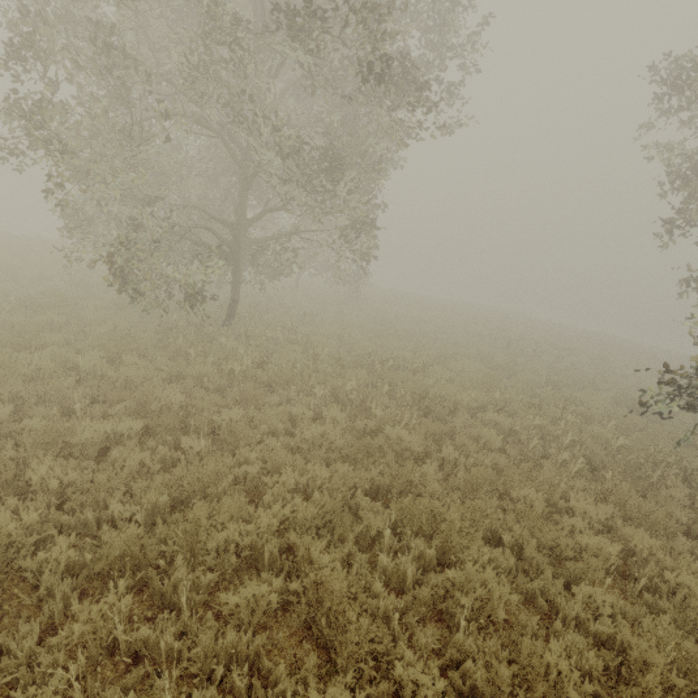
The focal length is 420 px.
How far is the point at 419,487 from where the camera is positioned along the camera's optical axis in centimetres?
626

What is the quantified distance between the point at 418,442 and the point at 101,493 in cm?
478

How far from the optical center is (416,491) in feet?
20.6

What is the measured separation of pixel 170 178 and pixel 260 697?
1476 centimetres

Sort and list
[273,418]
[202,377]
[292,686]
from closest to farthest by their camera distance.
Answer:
[292,686], [273,418], [202,377]

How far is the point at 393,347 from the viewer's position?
16040mm

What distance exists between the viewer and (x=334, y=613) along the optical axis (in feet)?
12.8

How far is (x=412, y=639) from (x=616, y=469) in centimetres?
563

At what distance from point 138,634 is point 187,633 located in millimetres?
457

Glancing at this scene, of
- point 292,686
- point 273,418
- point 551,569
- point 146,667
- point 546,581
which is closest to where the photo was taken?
point 292,686

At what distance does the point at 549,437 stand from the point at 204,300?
30.9 feet

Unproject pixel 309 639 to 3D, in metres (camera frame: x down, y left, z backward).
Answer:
(2.80, 0.38, -3.94)

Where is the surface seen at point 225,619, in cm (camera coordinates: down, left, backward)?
(262, 120, -397)

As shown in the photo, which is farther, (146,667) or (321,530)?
(321,530)

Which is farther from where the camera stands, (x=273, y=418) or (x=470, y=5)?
(x=470, y=5)

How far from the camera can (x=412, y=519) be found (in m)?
5.51

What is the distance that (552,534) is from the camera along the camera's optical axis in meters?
5.64

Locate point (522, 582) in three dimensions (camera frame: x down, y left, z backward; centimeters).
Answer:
(270, -199, -474)

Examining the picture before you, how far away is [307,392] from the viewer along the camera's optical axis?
9.67m

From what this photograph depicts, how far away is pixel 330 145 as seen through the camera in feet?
36.9

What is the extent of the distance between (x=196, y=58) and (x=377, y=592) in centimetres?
1025

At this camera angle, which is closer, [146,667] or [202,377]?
[146,667]
